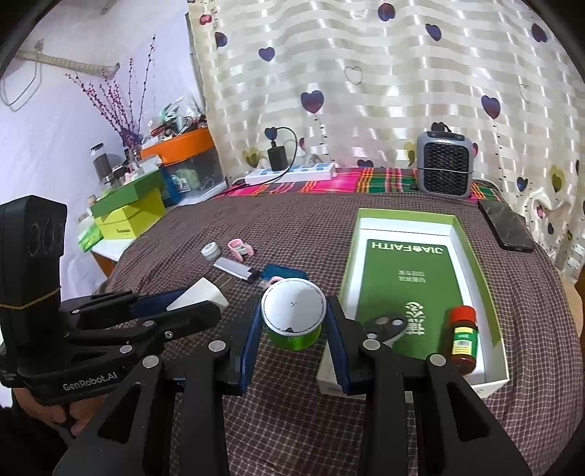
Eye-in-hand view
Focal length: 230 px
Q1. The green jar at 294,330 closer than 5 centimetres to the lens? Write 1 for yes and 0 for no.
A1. 0

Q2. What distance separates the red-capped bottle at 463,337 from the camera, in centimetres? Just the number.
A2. 12.3

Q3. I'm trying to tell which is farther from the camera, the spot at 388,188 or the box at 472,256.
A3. spot at 388,188

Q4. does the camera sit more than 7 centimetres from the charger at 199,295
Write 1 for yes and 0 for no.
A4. 1

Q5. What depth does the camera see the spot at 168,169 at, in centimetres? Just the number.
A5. 63.5

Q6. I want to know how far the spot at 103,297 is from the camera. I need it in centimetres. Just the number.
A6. 13.4

